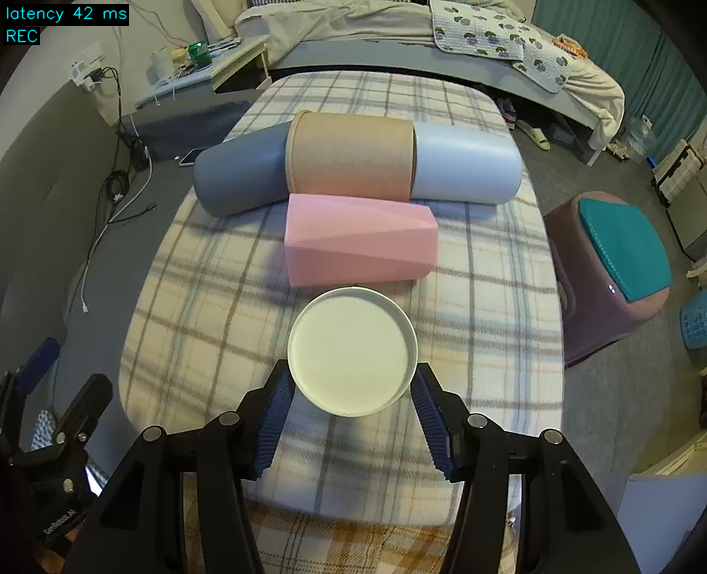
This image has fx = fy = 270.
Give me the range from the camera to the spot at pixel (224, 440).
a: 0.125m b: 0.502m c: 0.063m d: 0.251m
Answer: c
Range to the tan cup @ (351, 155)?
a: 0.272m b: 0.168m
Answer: b
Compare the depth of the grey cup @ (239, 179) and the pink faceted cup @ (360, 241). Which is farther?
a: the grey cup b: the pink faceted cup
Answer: a
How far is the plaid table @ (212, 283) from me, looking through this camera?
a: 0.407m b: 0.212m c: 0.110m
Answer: b
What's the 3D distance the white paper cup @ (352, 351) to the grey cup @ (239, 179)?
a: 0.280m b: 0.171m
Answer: b
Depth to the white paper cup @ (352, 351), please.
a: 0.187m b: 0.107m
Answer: b
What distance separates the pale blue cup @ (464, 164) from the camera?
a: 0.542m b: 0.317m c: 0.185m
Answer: c
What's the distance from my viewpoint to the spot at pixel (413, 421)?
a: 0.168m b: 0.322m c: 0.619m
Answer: a
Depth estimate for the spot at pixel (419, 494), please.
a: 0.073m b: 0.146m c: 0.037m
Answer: b
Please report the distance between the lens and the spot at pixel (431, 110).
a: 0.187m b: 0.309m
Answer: b
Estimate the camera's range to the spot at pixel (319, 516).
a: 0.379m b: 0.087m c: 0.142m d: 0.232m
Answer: c
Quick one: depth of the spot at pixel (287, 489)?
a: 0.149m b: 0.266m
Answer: a
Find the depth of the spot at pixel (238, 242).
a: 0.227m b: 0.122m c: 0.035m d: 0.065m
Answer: a
